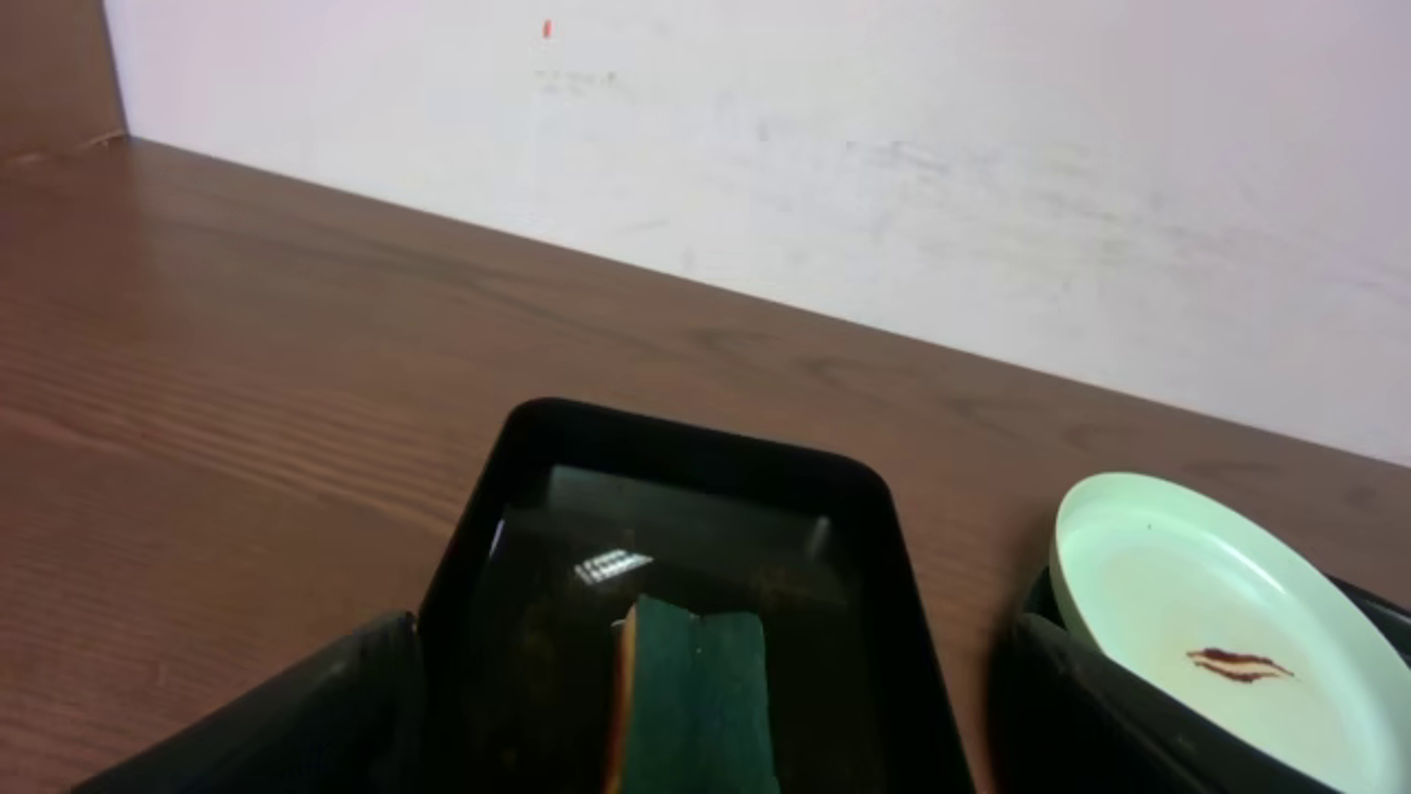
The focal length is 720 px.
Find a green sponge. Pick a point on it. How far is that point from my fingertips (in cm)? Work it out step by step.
Where the fingertips would meet: pixel (704, 652), depth ≈ 9.5 cm
Green sponge: pixel (693, 748), depth ≈ 22.8 cm
Forward = object depth - fingertip depth = 22.8 - 9.5 = 13.3 cm
Right of the fingertips ≈ -0.5 cm
Down from the fingertips ≈ 7.8 cm
Straight-line distance = √(forward² + right² + down²) = √(13.3² + (-0.5)² + 7.8²) = 15.4 cm
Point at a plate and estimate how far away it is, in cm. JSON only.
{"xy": [1202, 605], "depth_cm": 36.4}
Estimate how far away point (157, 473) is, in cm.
30.9
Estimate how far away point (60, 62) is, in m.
0.547
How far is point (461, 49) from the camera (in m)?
0.543
